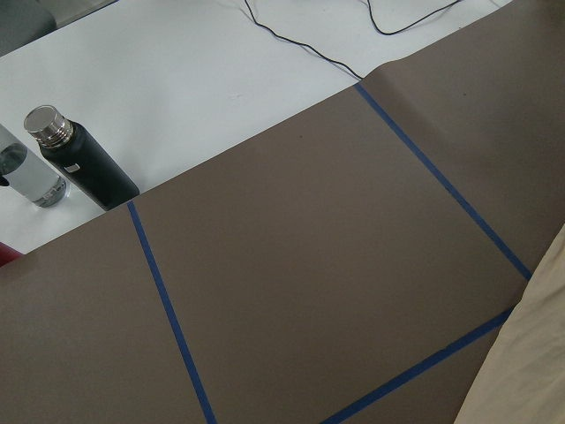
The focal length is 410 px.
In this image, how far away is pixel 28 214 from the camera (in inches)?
29.77

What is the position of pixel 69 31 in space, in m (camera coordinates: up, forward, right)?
(0.452, 1.010, -0.528)

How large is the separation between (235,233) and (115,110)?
18.72 inches

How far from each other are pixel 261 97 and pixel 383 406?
0.598m

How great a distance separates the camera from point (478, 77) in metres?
0.627

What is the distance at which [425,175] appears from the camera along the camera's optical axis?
0.563 meters

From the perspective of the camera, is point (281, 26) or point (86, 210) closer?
point (86, 210)

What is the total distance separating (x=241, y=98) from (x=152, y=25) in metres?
0.349

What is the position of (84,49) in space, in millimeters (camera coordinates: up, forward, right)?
(389, 967, -469)

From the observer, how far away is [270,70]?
2.791ft

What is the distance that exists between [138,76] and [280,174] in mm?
496

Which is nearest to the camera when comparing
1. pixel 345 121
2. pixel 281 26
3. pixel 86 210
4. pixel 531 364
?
pixel 531 364

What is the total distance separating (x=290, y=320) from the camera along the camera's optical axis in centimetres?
50.0

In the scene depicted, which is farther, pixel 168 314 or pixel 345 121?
pixel 345 121

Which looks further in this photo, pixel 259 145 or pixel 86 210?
pixel 86 210

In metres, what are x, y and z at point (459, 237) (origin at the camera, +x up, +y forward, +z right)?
(-0.028, 0.514, 0.221)

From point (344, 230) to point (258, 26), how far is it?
1.963ft

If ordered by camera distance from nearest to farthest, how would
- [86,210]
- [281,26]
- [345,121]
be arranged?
[345,121]
[86,210]
[281,26]

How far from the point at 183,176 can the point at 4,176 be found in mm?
308

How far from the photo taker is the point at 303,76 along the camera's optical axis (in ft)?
2.720

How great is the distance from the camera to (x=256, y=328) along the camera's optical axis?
0.501 metres

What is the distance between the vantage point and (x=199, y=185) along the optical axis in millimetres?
614

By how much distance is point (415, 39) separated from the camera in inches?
32.83
